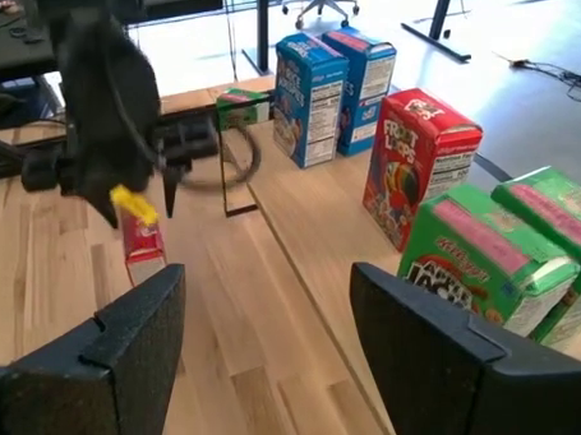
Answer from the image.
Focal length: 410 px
(1) Would tapping the red box at <428, 138> from the right move it closer to the middle of the image?
Solution: yes
(2) If this photo were rotated a quarter turn anticlockwise, which part would the red box at <428, 138> end up in, top or bottom?
Solution: top
